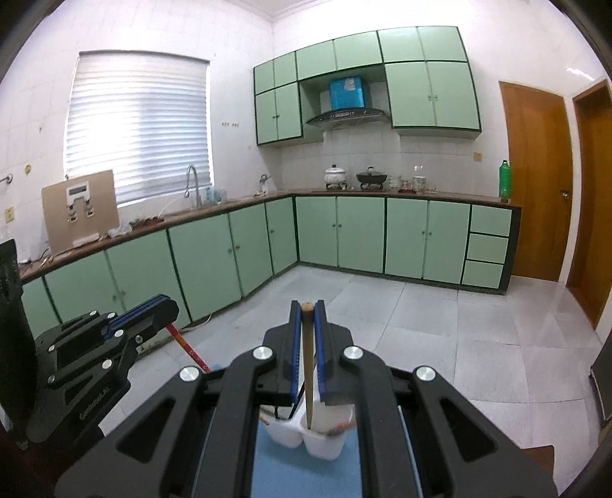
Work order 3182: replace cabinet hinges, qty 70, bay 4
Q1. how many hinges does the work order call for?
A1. It calls for 70 cabinet hinges.

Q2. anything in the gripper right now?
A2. a light wooden stick, between the jaws

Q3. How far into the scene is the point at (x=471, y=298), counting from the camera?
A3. ~153 centimeters.

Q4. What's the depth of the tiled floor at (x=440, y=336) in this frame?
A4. ~123 centimeters.

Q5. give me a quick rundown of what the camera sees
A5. A kitchen with pale green cabinets along two walls, white tiled walls and a light tiled floor. There's a window with blinds on the left and brown wooden doors on the right. Black robotic gripper parts fill the foreground, in front of white containers on a blue surface.

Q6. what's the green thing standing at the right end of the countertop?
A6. a green bottle

